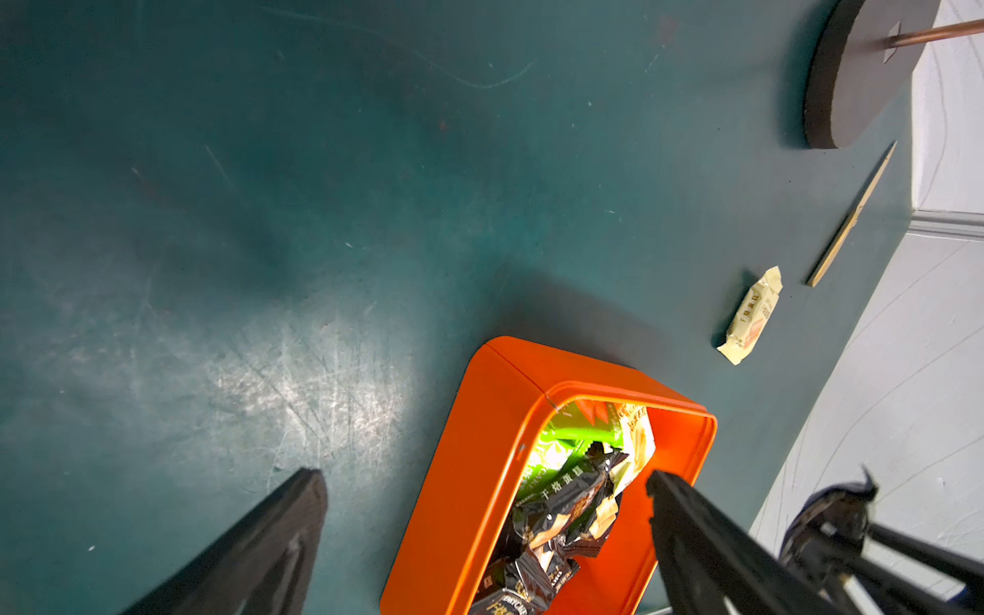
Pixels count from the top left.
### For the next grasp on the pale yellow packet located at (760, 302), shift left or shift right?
Right.

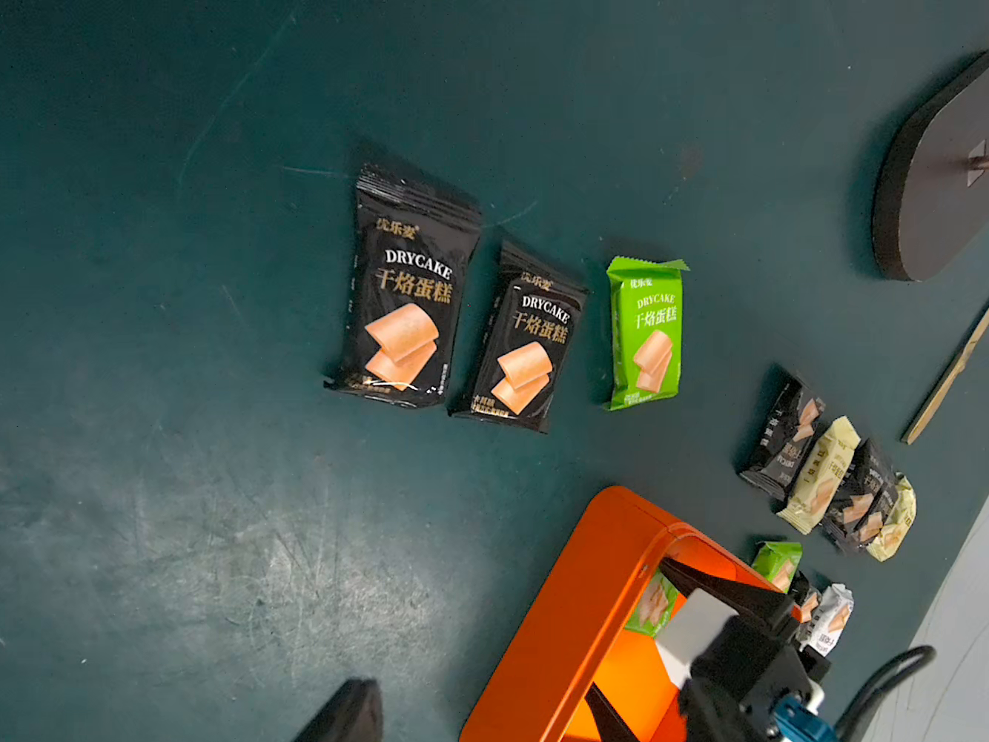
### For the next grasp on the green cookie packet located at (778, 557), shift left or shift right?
Right.

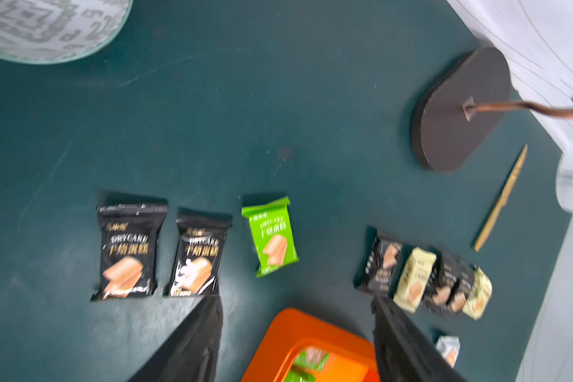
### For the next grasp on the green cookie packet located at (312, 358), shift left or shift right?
Right.

